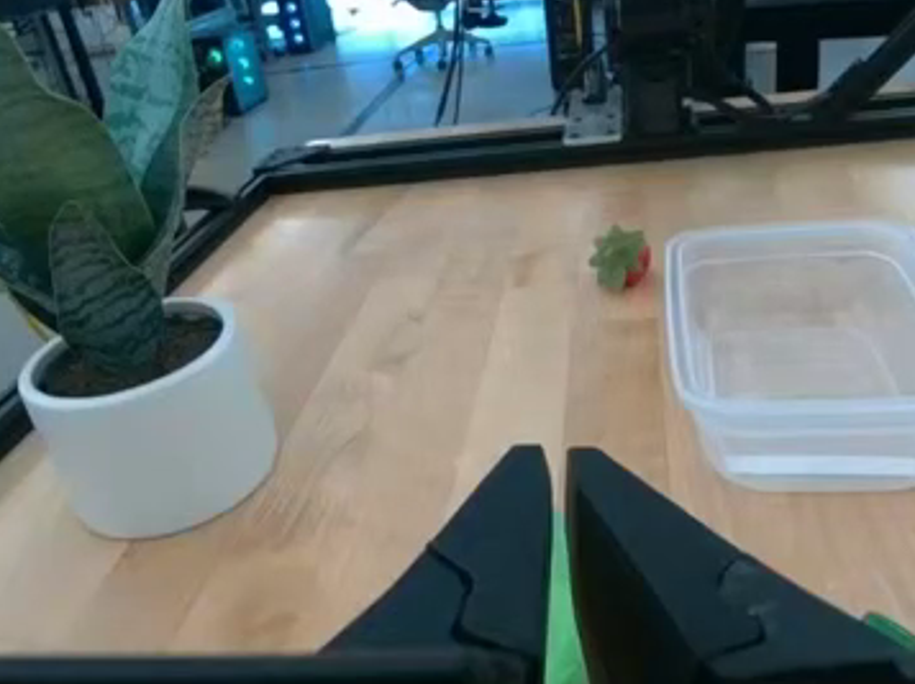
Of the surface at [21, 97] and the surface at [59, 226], the surface at [59, 226] is lower.
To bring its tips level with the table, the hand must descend 170 millimetres.
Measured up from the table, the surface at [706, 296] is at 24 millimetres.
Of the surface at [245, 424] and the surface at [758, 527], the surface at [245, 424] is higher.
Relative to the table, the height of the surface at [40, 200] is 161 millimetres.
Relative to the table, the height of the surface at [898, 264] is 43 millimetres.
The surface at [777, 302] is 16 millimetres above the table.
